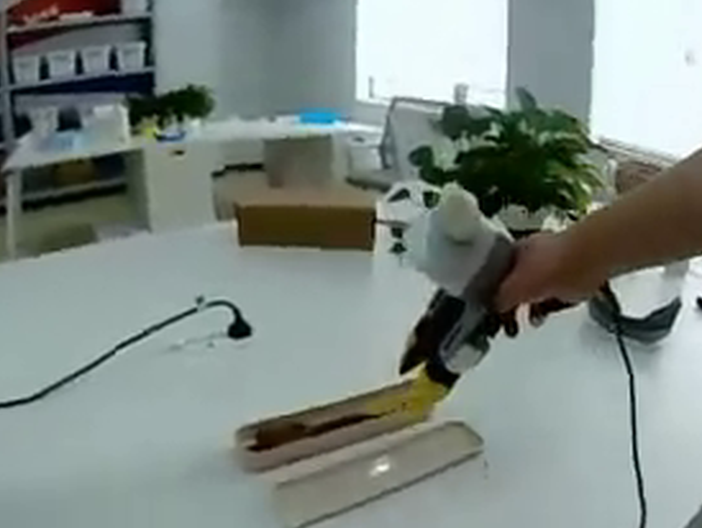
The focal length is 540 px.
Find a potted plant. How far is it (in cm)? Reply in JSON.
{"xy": [529, 160], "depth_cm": 100.2}
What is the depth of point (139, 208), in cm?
358.0
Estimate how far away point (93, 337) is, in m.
0.79
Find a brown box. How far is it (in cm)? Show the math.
Location: (288, 216)
Edge pixels: (236, 213), (374, 220)
Span in pixels = sqrt((374 - 236)**2 + (220 - 213)**2) = 138 px
True span ~ 29.7 cm
Depth = focal length * true span / span in pixels = 540 * 29.7 / 138 = 116.2 cm
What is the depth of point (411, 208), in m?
1.11
